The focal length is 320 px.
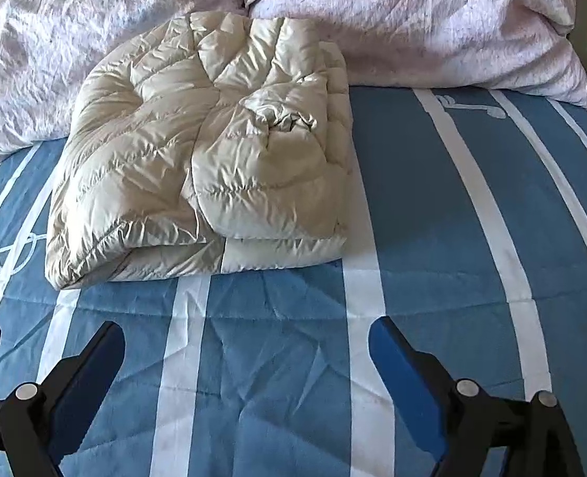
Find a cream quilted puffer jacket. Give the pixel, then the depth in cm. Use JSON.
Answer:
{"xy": [206, 155], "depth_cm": 20.1}

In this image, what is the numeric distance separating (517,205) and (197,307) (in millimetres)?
311

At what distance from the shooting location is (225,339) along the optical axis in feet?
0.725

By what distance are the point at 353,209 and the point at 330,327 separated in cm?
10.9

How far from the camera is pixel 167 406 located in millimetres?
192

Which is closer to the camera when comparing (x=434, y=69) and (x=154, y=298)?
(x=154, y=298)

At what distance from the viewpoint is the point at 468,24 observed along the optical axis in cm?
30.6

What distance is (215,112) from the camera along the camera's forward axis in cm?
23.1

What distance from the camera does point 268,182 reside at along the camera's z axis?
0.636 ft

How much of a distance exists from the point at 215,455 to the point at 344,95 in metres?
0.305

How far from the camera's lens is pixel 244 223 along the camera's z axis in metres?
0.196

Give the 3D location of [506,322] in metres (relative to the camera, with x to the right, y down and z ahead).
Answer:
(0.165, 0.063, 0.202)

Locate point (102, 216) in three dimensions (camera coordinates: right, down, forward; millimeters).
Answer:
(-127, -15, 189)

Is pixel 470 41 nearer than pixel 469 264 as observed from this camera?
No

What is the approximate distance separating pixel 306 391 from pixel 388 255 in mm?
121

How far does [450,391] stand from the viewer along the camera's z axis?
0.243ft

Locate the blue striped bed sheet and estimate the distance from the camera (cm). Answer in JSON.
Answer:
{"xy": [458, 234], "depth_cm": 25.3}

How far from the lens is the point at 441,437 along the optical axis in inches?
2.45
